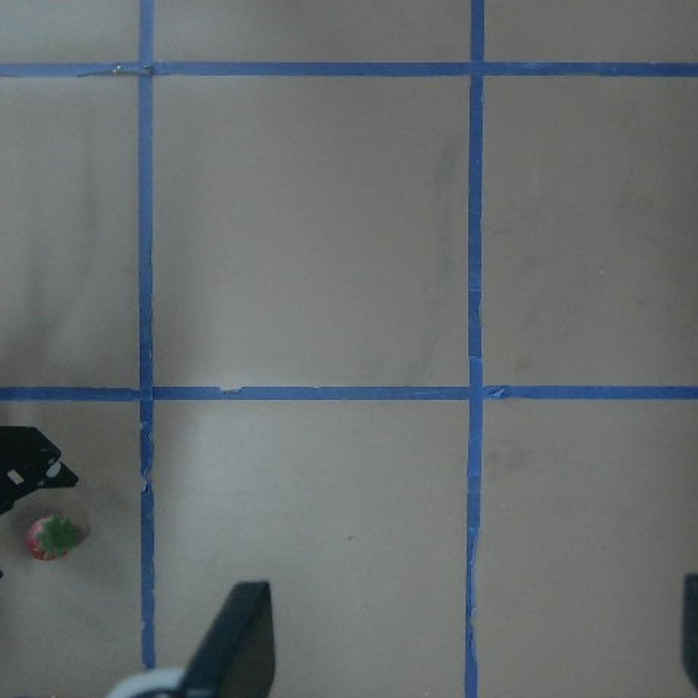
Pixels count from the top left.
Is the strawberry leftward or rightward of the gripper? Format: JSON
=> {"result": "left"}
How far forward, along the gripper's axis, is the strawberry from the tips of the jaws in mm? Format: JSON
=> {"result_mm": 306}
